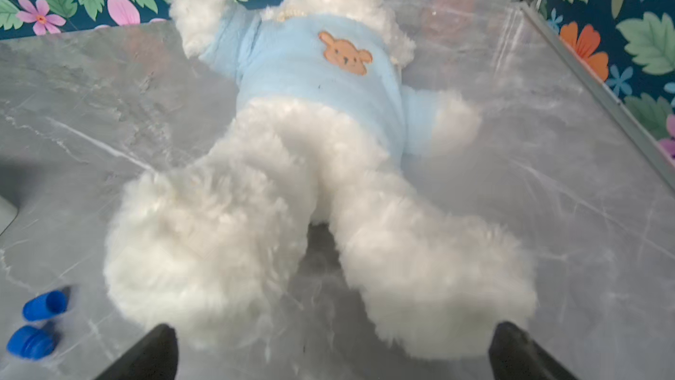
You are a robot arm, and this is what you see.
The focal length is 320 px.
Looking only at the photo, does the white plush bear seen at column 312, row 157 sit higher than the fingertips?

Yes.

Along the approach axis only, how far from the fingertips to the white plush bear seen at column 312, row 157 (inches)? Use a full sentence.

Along where the gripper points, the separation between its tips and the white plush bear seen at column 312, row 157 is 3.6 in.

